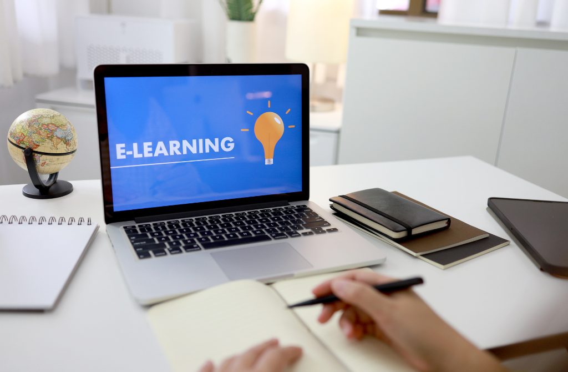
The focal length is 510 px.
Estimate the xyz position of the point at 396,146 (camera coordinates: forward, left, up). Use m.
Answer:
(2.15, -0.47, 0.17)

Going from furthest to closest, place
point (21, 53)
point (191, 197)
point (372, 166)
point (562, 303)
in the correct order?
point (21, 53), point (372, 166), point (191, 197), point (562, 303)

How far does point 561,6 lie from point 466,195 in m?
1.52

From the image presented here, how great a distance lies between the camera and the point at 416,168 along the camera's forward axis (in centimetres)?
130

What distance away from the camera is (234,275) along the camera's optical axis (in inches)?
27.5

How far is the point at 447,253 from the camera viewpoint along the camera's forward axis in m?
0.83

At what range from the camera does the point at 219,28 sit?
2490 millimetres

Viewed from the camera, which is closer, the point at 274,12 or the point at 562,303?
the point at 562,303

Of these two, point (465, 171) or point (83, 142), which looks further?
point (83, 142)

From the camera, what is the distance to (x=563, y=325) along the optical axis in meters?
0.66

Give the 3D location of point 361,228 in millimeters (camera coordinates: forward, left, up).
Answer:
(906, -137, -75)

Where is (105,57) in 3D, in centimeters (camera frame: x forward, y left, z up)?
(224, 78, 56)

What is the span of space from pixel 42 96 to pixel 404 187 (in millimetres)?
1752

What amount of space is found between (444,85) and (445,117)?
0.13m

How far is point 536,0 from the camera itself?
2.19 m

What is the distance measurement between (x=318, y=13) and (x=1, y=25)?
1.23 metres

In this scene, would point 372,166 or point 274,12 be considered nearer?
point 372,166

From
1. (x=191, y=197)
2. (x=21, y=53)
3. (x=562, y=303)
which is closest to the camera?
(x=562, y=303)

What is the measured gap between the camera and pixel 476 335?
24.6 inches

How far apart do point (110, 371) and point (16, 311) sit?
17 cm

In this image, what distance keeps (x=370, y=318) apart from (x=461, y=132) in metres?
1.64

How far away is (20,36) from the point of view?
2.18 m

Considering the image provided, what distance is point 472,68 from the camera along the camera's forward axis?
78.3 inches
